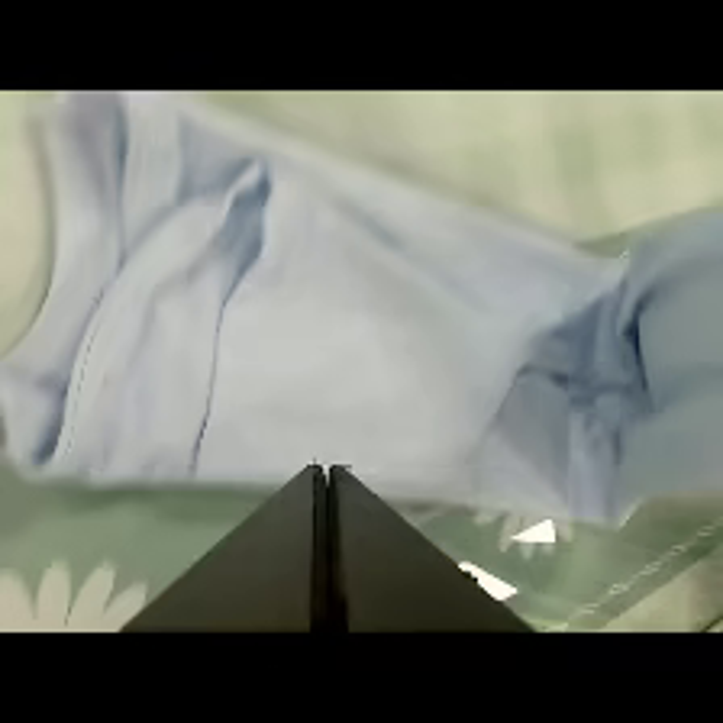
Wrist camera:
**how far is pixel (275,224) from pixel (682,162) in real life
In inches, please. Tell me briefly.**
approx 13.7 inches

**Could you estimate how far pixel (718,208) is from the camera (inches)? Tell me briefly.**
23.6 inches, roughly.

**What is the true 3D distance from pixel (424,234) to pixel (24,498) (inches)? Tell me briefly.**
~10.1 inches

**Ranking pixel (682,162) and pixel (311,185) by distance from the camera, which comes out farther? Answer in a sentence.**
Pixel (682,162) is more distant.

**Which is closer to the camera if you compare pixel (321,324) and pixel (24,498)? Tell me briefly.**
Should be pixel (24,498).

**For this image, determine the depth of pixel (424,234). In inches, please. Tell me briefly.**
Close to 17.6 inches.

